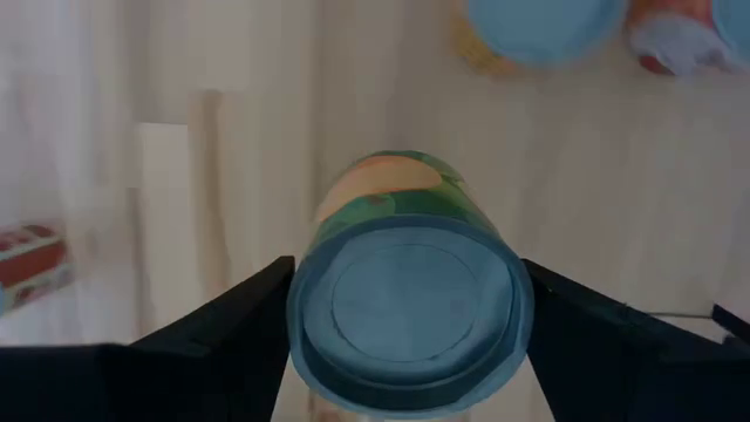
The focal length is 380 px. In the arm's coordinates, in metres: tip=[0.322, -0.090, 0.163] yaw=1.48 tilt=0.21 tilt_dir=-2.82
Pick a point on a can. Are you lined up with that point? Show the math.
Can: pixel (404, 317)
Spot straight below the gripper: (413, 281)
Gap right in the image: about -0.002 m
Gap up in the image: about -0.002 m
Image right, in the arm's axes = (cos(yaw), sin(yaw)) = (cos(1.48), sin(1.48)) = (0.091, 0.996)
Image up, in the arm's axes = (-sin(yaw), cos(yaw)) = (-0.996, 0.091)
Move = gap right * image right + gap up * image up = -0.002 * (0.091, 0.996) + (-0.002) * (-0.996, 0.091) = (0.002, -0.002) m
Target = tip + move = (0.322, -0.090) + (0.002, -0.002) = (0.324, -0.092) m
Distance to move = sqrt(0.002^2 + (-0.002)^2) = 0.003 m
Lined up (within 0.02 m)? 0.003 < 0.02, so yes
